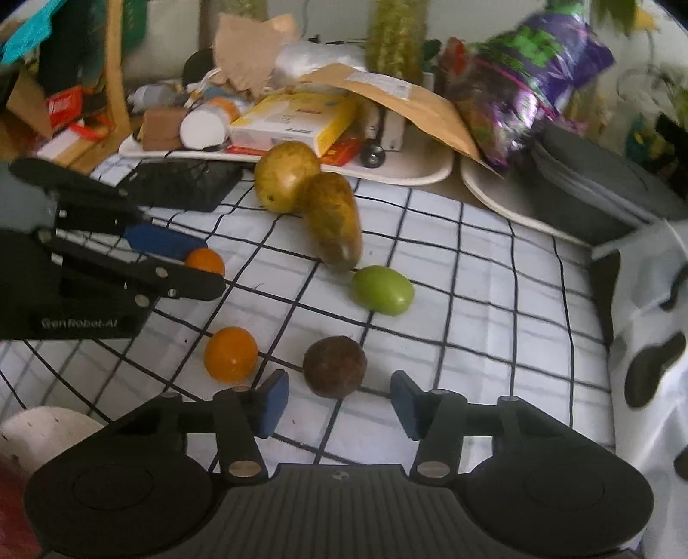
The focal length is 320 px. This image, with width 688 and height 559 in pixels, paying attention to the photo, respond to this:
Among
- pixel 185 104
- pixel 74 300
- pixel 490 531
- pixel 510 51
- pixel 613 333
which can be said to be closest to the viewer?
pixel 490 531

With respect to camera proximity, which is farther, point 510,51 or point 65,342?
point 510,51

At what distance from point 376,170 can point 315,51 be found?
21.5cm

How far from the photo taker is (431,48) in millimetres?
496

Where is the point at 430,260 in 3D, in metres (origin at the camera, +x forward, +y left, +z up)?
(0.219, -0.063, 0.027)

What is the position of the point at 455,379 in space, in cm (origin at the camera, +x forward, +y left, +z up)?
(16.6, -6.4, -4.4)

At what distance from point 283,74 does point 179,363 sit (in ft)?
1.136

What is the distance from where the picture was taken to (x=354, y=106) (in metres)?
0.312

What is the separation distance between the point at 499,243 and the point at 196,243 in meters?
0.221

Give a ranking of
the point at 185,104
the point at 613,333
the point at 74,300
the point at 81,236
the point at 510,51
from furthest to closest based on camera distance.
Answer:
1. the point at 185,104
2. the point at 81,236
3. the point at 510,51
4. the point at 613,333
5. the point at 74,300

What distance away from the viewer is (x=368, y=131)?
11.93 inches

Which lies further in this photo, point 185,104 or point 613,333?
point 185,104

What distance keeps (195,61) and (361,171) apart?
68.6cm

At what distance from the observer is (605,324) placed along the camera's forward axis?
7.04 inches

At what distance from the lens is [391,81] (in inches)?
10.52

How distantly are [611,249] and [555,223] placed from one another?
55mm

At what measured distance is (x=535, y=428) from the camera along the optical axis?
6.8 cm

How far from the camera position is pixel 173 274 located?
0.472 feet

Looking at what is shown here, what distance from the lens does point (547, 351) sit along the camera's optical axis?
0.174 m

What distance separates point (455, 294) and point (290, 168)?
0.468 ft

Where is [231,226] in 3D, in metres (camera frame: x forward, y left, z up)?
(0.243, 0.086, 0.058)

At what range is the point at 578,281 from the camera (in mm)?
209

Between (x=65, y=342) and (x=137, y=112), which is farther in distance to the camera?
(x=137, y=112)
